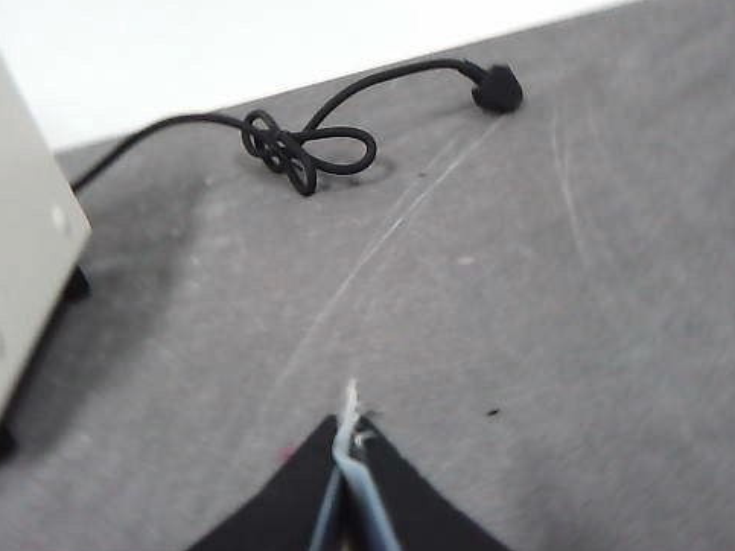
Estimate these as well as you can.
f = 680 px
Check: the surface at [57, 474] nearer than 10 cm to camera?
No
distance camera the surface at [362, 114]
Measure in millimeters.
The surface at [362, 114] appears at a camera distance of 613 mm.
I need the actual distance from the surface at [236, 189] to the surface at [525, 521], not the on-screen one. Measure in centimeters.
The 3D distance between the surface at [236, 189] and the surface at [525, 521] comes to 38.0 cm.
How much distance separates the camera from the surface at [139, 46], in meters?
The surface at [139, 46] appears at a camera distance of 0.693 m.
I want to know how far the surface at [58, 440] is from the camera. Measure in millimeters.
In this image, the depth of the surface at [58, 440] is roughly 336 mm.
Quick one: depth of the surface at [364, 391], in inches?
The camera is separated from the surface at [364, 391] by 12.4 in.
